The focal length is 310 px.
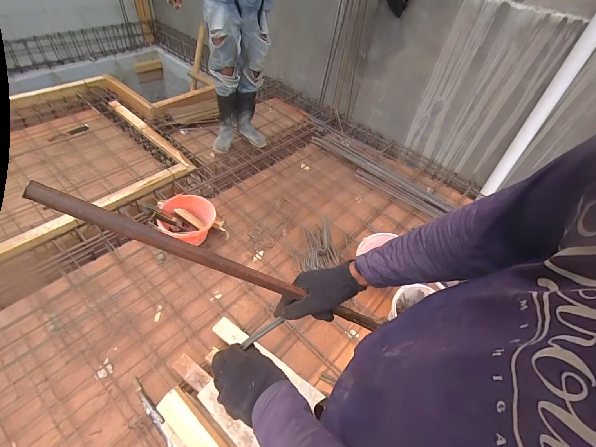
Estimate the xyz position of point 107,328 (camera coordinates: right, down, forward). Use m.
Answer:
(-0.789, 0.437, 1.275)

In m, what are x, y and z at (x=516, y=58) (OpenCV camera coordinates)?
(1.304, -0.984, 1.836)

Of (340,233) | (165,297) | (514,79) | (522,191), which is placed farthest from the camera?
(514,79)

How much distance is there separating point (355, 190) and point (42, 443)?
1.83 meters

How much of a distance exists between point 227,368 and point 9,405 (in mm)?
1159

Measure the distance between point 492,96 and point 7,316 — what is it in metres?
2.85

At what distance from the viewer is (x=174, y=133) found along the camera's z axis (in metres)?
2.27

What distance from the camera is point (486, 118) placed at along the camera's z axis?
6.731 feet

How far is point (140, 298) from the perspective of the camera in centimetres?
137.6

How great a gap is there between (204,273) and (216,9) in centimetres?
133.7

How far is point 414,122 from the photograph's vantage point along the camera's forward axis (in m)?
2.30

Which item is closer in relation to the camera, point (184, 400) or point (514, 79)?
point (184, 400)

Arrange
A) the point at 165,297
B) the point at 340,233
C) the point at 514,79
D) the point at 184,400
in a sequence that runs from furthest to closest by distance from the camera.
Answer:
the point at 514,79, the point at 340,233, the point at 165,297, the point at 184,400

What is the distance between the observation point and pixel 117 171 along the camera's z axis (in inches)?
75.82

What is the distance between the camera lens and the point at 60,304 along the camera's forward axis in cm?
133.2

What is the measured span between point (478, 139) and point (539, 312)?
90.30 inches

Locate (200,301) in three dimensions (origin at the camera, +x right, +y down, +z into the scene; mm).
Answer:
(-446, 355, 1406)

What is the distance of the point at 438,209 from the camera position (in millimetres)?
1977

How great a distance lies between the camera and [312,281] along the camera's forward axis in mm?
517

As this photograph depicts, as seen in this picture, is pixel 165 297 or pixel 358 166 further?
pixel 358 166

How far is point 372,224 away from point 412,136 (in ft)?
3.05

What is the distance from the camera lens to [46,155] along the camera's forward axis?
1.95m

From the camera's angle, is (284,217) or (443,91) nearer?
(284,217)
